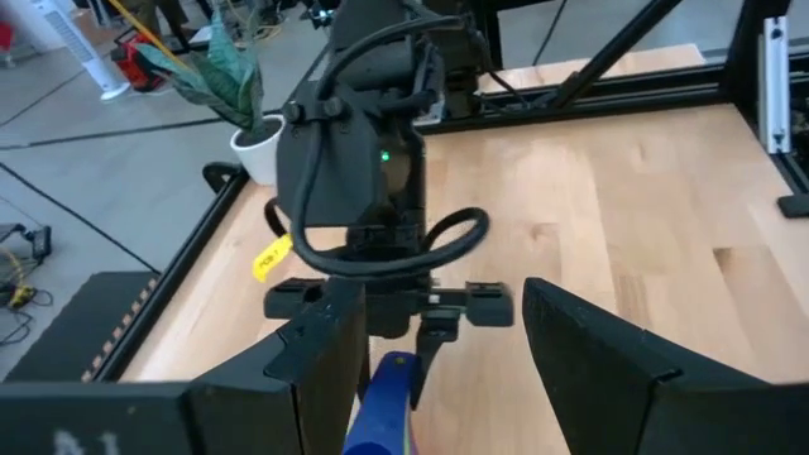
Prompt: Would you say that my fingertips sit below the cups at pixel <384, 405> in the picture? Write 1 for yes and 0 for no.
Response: 0

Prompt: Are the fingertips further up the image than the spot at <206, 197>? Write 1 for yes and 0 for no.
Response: 0

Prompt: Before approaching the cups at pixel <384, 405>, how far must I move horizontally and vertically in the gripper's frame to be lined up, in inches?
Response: 1.1 to the left, then 6.8 down

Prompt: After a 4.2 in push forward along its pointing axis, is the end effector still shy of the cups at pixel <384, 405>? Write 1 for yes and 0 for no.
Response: 1

